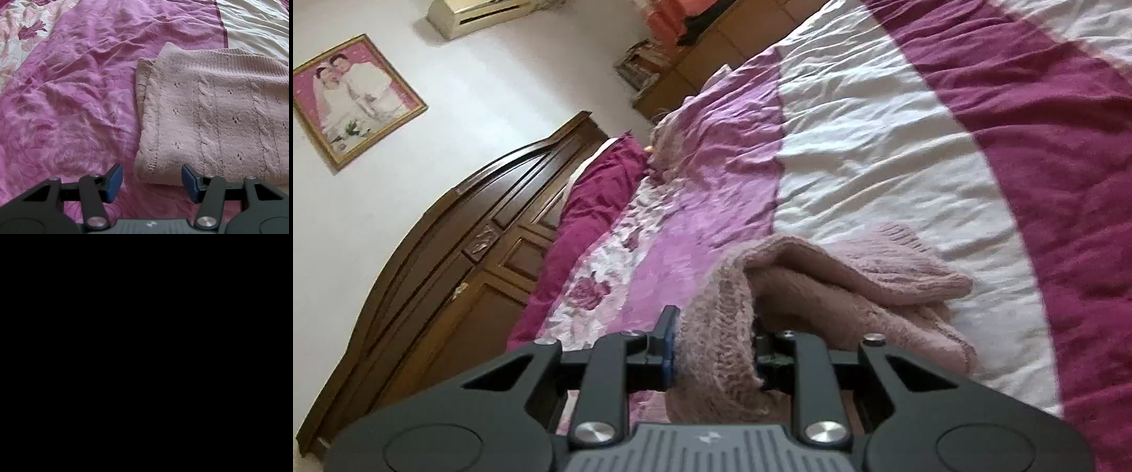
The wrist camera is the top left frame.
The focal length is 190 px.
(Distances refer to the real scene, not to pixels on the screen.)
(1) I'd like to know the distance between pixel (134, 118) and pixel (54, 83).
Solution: 16.6 centimeters
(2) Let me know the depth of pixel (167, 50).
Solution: 29.4 centimeters
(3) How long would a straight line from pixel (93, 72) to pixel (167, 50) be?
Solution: 12.6 centimeters
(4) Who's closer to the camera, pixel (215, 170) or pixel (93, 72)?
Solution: pixel (215, 170)
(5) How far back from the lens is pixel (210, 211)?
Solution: 6.3 centimeters
